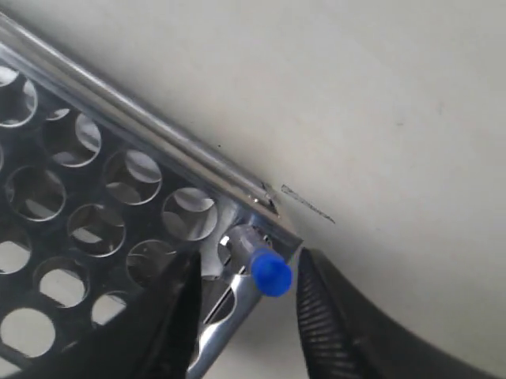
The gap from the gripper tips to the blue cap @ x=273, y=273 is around 0.3 inches.
